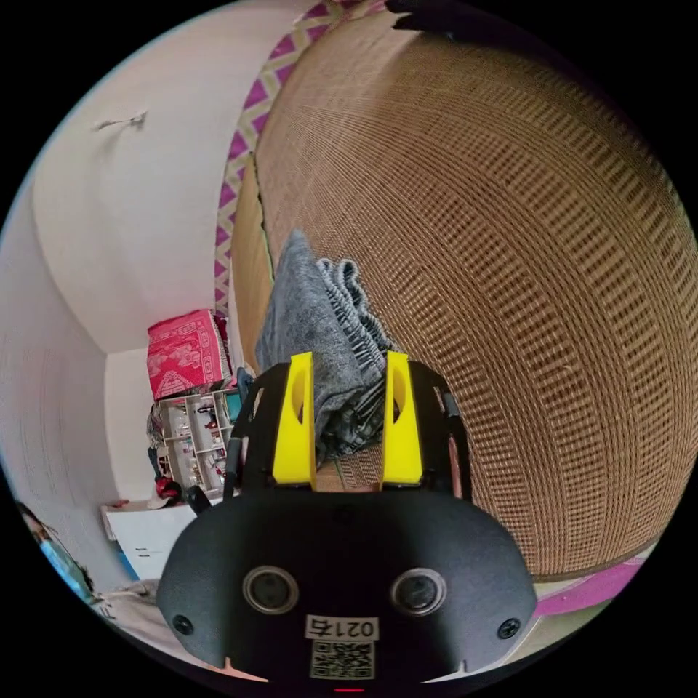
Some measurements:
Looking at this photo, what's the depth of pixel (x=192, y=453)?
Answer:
1.84 m
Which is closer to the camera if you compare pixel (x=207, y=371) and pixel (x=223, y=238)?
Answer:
pixel (x=223, y=238)
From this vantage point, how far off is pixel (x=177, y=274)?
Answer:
1.40 m
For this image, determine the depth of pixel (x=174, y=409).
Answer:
1.85 m
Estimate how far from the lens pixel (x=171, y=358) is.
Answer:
1.73 m
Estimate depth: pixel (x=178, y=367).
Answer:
1.74 m
